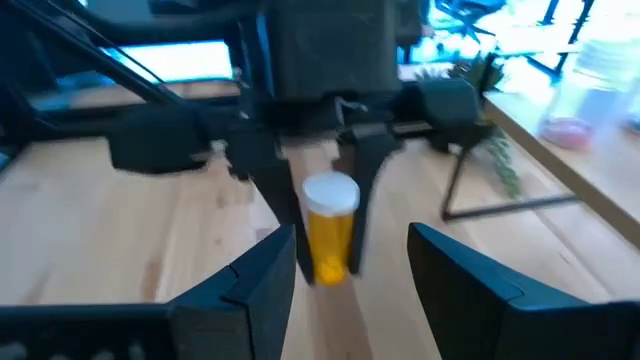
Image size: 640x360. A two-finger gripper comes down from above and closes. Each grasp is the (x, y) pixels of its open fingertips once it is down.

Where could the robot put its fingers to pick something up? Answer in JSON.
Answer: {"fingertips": [[440, 172], [469, 180]]}

